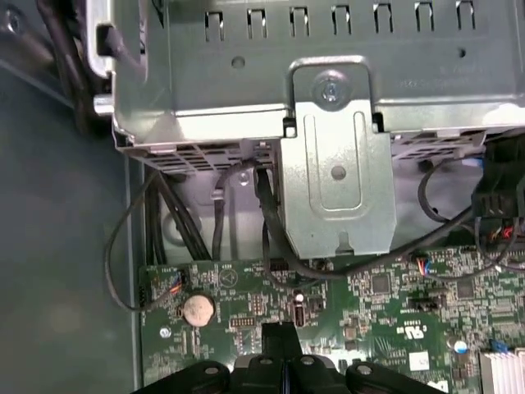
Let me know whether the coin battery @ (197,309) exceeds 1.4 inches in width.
No.
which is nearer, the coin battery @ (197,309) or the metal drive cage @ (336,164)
It's the metal drive cage.
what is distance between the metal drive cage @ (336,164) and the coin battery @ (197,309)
Roughly 133 millimetres.
